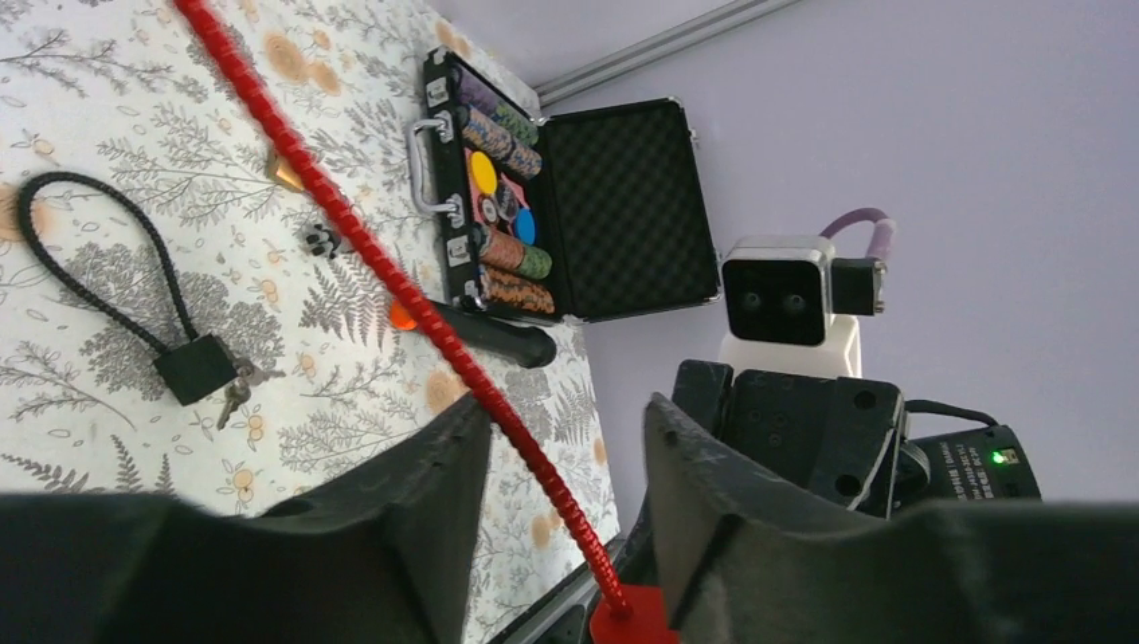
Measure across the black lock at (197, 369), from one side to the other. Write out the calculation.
Physical span ≈ 3.0 cm
Edge pixels: (185, 345), (209, 393)
Span in pixels = sqrt((209 - 185)^2 + (393 - 345)^2) = 54 px
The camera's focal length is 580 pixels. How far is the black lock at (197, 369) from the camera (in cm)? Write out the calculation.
Depth = focal length * physical span / span in pixels = 580 * 3.0 / 54 = 32.2 cm
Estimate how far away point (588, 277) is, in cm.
79.0
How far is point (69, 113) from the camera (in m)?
0.314
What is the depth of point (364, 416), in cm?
46.1
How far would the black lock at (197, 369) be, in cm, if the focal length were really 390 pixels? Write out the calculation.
Depth = focal length * physical span / span in pixels = 390 * 3.0 / 54 = 21.7 cm
